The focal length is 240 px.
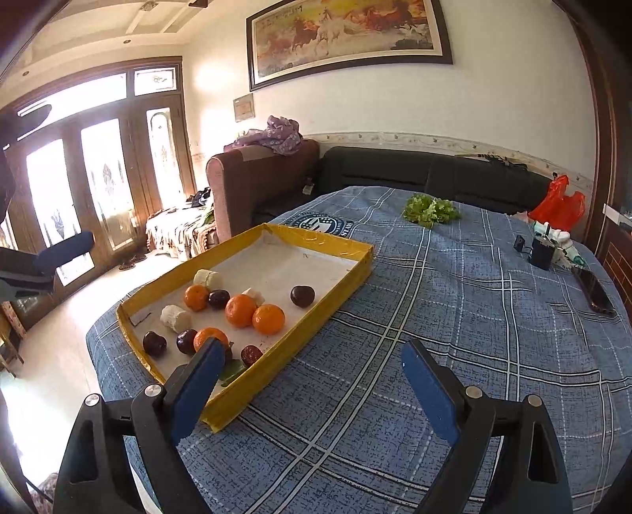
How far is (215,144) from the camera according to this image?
2539 millimetres

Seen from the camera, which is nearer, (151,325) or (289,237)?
(151,325)

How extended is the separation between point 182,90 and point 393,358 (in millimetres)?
3832

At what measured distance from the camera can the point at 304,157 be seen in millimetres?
1686

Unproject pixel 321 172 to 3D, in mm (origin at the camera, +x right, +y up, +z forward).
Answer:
(71, 755, 1722)

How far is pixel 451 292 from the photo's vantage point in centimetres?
29.7

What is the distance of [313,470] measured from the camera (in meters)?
0.134

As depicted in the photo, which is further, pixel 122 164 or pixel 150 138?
pixel 150 138

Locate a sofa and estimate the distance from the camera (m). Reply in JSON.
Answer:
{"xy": [415, 174], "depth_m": 1.384}

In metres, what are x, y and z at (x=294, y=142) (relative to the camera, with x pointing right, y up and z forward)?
(-0.116, 0.850, 1.417)

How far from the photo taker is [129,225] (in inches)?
93.64

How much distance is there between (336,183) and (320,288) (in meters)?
1.510

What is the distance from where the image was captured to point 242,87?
193.8 centimetres

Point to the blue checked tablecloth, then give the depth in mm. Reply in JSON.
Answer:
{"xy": [454, 328], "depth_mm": 245}

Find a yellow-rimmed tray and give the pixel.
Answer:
(344, 273)

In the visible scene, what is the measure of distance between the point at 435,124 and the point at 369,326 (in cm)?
171.6

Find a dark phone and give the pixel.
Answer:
(595,292)

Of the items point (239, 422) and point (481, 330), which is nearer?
point (239, 422)

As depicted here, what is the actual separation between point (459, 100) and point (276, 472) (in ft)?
6.366

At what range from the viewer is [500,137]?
107.3cm

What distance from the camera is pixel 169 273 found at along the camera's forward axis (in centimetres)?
31.7

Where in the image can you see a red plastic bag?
(559,206)
